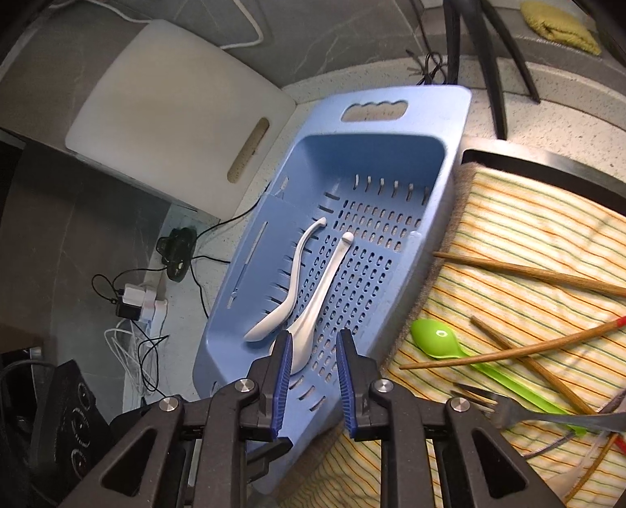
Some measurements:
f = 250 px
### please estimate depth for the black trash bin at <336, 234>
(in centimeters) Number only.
Can't see any black trash bin

### I want the one farther from the camera, the green spoon or the spot at pixel <134, 148>.
spot at pixel <134, 148>

### Depth check: is the spot at pixel <484, 221> in front of the white cutting board at <177, 111> from the camera's point of view? Yes or no?
Yes

